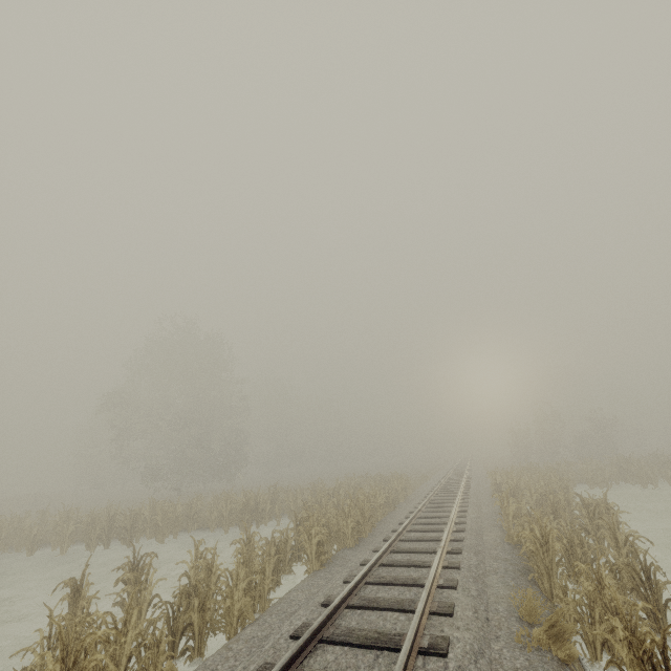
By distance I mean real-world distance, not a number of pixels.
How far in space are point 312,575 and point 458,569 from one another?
381 cm

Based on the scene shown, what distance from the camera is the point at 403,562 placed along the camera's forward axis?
8.58 m

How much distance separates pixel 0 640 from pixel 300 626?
8.64m

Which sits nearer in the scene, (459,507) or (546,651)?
(546,651)

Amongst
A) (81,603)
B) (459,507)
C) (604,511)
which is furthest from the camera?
(459,507)

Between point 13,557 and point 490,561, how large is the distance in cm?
2199

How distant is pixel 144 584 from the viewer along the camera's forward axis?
7914 millimetres

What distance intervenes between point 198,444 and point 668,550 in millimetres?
32131

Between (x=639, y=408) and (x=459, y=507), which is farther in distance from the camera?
(x=639, y=408)

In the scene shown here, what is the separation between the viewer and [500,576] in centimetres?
775

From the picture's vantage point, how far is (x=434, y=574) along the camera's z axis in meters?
7.19

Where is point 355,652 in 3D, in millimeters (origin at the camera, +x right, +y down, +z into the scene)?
(303, 4708, 4980)

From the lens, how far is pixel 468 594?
662 cm

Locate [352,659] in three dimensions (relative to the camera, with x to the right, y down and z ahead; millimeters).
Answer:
(248, 4651, 4809)

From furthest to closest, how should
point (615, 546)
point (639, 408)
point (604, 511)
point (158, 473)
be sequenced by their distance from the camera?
point (639, 408) → point (158, 473) → point (604, 511) → point (615, 546)

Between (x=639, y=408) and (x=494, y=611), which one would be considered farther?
(x=639, y=408)

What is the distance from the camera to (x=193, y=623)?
6.78m

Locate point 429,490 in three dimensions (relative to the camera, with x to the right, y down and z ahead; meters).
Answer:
(6.36, 10.49, 22.75)

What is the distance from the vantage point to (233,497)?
2047cm

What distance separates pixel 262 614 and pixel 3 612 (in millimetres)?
9272
